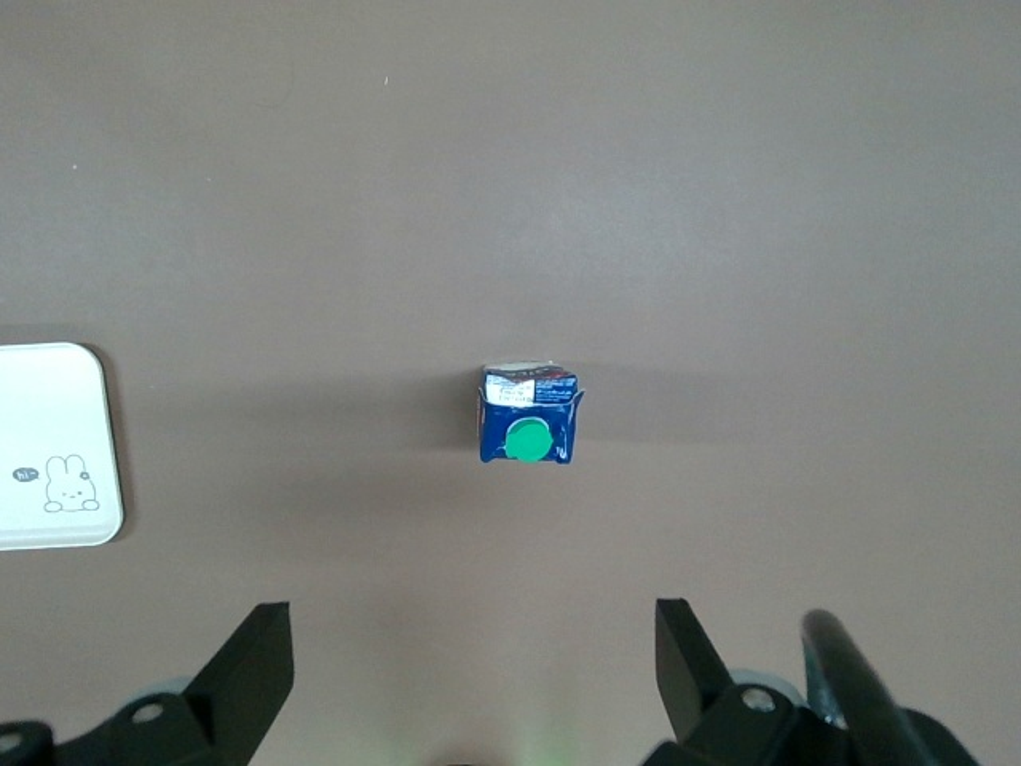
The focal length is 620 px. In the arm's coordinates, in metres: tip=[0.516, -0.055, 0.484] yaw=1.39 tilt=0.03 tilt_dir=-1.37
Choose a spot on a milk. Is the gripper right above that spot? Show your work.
Milk: pixel (527, 415)
Where the gripper would land: (507, 418)
Offset right in the picture: about 0.015 m
Offset up in the picture: about 0.002 m
Picture right, in the arm's axes = (cos(yaw), sin(yaw)) = (cos(1.39), sin(1.39)) = (0.180, 0.984)
Picture up, in the arm's axes = (-sin(yaw), cos(yaw)) = (-0.984, 0.180)
Move = offset right * picture right + offset up * picture up = 0.015 * (0.180, 0.984) + 0.002 * (-0.984, 0.180) = (0.001, 0.015) m
Target = tip + move = (0.516, -0.055) + (0.001, 0.015) = (0.517, -0.040) m
Length of the move = sqrt(0.001^2 + 0.015^2) = 0.015 m
Lined up (within 0.02 m)? 0.015 < 0.02, so yes
